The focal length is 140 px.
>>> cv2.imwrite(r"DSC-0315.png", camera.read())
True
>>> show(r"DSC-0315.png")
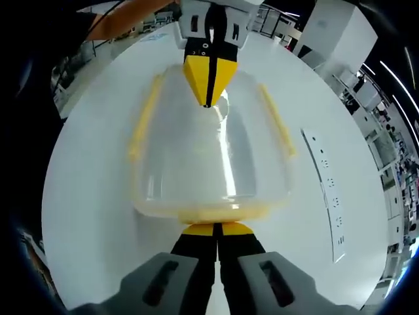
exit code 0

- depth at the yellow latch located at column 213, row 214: 8cm
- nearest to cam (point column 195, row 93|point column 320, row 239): Point column 195, row 93
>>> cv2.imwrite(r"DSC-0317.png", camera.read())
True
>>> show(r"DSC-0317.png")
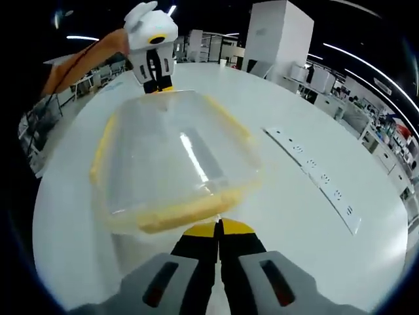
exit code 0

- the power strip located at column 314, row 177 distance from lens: 21cm
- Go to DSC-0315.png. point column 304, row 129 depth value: 27cm
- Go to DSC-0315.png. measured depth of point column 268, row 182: 19cm
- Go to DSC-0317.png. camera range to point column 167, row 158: 21cm
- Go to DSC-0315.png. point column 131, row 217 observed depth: 14cm
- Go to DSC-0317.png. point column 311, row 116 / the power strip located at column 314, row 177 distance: 38cm
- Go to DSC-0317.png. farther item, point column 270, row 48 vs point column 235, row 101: Point column 270, row 48
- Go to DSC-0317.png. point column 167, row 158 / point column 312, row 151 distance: 31cm
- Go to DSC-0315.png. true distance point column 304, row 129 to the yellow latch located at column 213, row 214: 30cm
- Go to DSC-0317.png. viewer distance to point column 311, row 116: 45cm
